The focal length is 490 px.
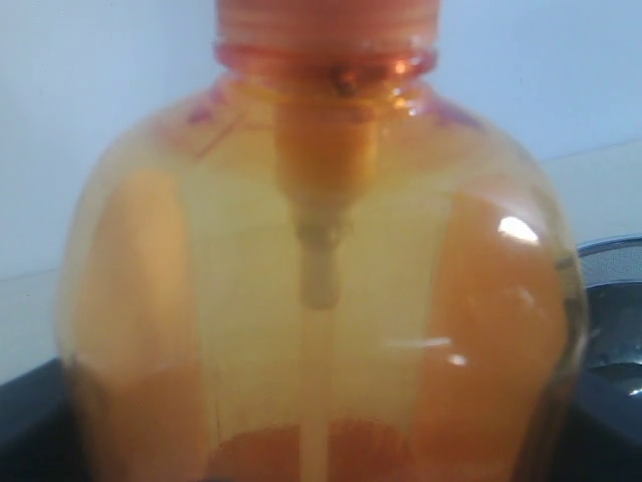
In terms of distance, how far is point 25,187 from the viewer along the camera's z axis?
45.5 cm

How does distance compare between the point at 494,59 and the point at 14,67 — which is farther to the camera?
the point at 494,59

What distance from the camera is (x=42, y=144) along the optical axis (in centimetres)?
44.1

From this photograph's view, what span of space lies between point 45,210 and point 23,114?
0.300ft

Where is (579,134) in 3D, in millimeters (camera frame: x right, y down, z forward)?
(279, -91, 534)

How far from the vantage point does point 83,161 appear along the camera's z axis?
45.5 cm

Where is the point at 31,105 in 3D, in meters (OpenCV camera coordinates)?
(-0.244, -0.096, 0.424)

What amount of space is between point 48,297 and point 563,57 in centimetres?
53.8

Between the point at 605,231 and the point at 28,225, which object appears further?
the point at 28,225

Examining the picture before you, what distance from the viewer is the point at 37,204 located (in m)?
0.465

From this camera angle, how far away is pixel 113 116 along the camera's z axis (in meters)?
0.442

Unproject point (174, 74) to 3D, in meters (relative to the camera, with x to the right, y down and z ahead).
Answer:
(-0.126, -0.126, 0.434)

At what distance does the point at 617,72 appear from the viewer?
19.87 inches

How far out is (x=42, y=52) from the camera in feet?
1.337

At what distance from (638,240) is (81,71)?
1.387 ft

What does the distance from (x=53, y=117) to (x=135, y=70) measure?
83mm

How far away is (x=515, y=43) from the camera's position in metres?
0.473

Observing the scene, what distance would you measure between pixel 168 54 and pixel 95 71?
6.2 centimetres

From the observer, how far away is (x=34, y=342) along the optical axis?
0.395m

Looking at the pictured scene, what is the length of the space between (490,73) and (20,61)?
0.417 m

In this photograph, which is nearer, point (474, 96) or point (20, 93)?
point (20, 93)
